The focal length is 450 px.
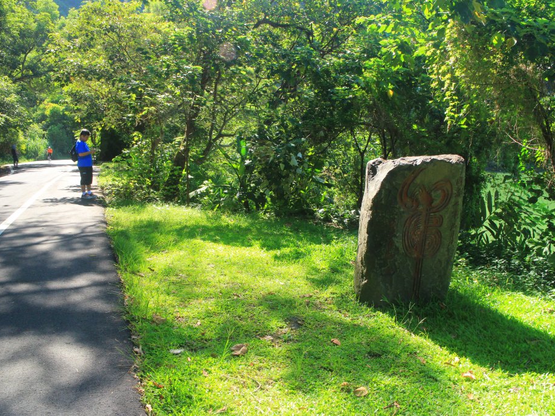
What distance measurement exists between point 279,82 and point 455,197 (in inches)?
306

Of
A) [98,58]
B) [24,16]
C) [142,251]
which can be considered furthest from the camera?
[24,16]

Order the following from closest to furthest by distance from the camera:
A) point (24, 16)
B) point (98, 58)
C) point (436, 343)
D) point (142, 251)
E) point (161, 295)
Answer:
point (436, 343)
point (161, 295)
point (142, 251)
point (98, 58)
point (24, 16)

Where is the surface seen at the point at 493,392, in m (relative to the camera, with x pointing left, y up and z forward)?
(-1.62, -1.38, 3.33)

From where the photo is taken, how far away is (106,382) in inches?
129

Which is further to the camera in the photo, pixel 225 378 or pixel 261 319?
pixel 261 319

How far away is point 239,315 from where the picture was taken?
178 inches

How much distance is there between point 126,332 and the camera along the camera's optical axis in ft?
13.4

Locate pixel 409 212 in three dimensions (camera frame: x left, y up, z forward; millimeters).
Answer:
(-1319, -46, 4440)

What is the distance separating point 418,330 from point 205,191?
25.7ft

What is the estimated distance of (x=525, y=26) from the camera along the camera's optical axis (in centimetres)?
535

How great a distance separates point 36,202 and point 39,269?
6939mm

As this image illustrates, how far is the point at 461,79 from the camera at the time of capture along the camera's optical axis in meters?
5.75

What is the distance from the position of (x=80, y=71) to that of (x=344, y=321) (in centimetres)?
1370

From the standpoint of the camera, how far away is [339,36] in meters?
13.7

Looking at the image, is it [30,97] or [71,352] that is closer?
[71,352]

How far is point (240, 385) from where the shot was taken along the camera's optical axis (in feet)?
10.8

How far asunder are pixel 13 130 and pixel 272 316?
2667cm

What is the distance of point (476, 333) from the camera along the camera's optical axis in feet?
14.0

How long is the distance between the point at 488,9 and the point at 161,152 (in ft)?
31.2

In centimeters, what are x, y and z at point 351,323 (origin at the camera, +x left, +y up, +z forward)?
(-74, -115, 442)

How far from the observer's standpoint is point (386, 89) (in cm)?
811

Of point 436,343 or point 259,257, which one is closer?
point 436,343
